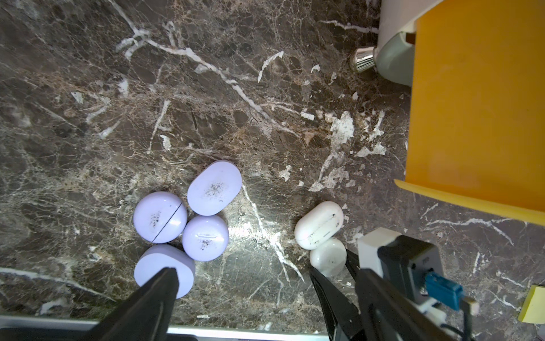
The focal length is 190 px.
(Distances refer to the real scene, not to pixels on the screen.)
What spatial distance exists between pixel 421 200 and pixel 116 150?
399 millimetres

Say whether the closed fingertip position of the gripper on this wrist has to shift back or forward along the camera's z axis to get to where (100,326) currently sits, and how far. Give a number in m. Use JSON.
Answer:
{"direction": "back", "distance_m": 0.035}

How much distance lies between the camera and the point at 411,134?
0.145 meters

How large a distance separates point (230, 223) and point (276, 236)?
2.36 inches

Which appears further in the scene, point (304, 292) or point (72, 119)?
point (304, 292)

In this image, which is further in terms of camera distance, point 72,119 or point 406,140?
point 406,140

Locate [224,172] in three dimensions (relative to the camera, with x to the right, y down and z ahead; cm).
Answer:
(-4.2, 0.2, 18.9)

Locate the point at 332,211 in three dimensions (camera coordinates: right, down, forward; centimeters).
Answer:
(7.9, 4.7, 22.9)

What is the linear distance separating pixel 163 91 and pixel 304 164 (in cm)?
17.0

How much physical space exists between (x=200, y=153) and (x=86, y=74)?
11.9 centimetres

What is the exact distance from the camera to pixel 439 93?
0.126m

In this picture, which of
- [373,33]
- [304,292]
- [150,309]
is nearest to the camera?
[150,309]

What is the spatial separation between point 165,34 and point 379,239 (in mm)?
271

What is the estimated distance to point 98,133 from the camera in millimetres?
183

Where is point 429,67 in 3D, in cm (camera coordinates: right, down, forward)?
(11.4, -6.7, 13.3)

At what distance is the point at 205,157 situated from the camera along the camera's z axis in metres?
0.209

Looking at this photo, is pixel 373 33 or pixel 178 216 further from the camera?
pixel 373 33

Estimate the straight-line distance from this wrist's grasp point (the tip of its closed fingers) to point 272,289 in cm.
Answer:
18.4

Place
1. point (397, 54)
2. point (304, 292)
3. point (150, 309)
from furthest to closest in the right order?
point (304, 292)
point (397, 54)
point (150, 309)

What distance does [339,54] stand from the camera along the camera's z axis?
225 mm

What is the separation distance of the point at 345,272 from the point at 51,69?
391mm

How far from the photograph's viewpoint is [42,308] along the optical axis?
19.4 centimetres

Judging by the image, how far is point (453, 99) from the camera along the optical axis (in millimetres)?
118

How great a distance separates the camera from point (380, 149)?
25.7 centimetres

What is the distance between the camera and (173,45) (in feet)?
0.612

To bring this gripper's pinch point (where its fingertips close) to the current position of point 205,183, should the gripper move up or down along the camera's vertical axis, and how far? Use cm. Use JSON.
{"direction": "up", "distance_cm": 3.9}

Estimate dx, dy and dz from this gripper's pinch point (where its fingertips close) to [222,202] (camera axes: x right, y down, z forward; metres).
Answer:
(-0.044, -0.020, 0.099)
